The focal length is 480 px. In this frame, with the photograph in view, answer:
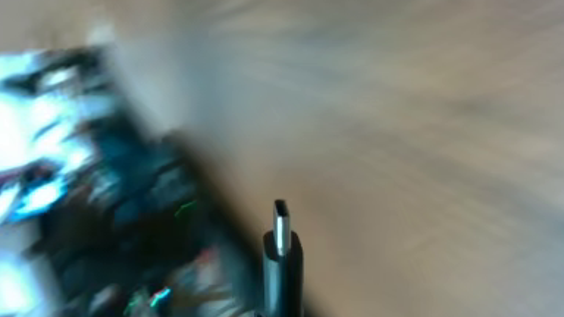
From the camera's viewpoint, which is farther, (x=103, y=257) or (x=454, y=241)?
(x=103, y=257)

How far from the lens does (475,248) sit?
0.659ft

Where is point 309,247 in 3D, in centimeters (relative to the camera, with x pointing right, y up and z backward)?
(2.1, -6.7, -35.7)

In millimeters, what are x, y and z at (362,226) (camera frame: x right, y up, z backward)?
(48, -41, -281)

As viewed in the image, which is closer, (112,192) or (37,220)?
(37,220)

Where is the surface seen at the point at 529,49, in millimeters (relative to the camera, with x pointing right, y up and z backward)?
(83, 36, -156)

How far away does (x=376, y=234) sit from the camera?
26.9cm

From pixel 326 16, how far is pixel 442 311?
16.6 centimetres

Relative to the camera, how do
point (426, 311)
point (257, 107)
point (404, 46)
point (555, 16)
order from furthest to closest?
point (257, 107), point (426, 311), point (404, 46), point (555, 16)

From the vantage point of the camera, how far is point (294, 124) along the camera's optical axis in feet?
1.090

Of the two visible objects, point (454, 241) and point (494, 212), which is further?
point (454, 241)

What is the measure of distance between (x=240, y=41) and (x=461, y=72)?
236 mm

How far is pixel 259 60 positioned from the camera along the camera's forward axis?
36.0 centimetres

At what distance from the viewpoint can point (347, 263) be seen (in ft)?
1.015

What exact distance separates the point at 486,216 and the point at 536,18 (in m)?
0.079

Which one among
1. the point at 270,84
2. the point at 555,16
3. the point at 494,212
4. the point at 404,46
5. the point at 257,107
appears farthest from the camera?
the point at 257,107

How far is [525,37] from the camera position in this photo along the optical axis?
6.17 inches

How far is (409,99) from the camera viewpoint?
0.712ft

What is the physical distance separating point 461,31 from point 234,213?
1.046ft

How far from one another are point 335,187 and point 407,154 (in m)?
0.079

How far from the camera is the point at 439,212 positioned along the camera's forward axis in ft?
0.709

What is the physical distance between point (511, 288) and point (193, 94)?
428 mm

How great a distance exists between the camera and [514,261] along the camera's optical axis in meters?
0.182
